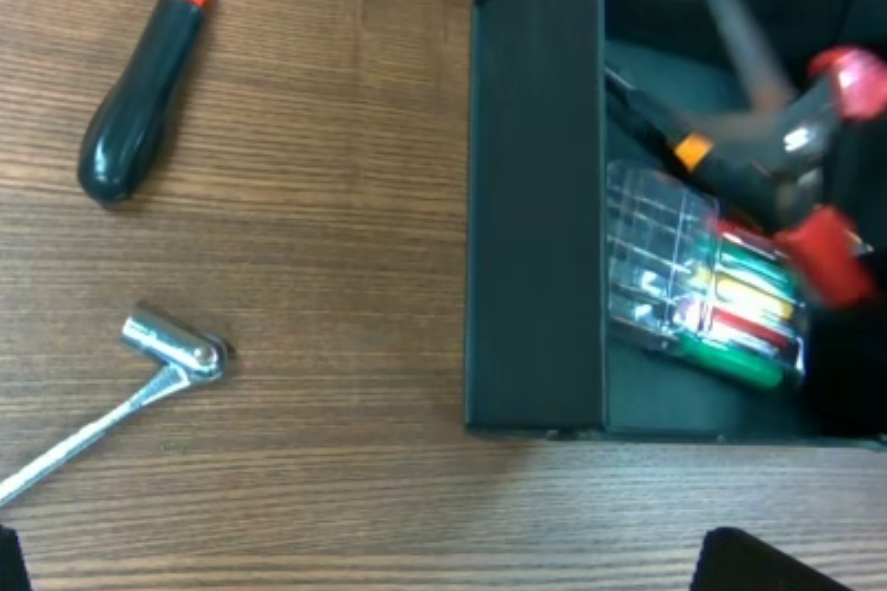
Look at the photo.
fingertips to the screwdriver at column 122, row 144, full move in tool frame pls Left by 77 mm, up by 19 mm and forward by 156 mm.
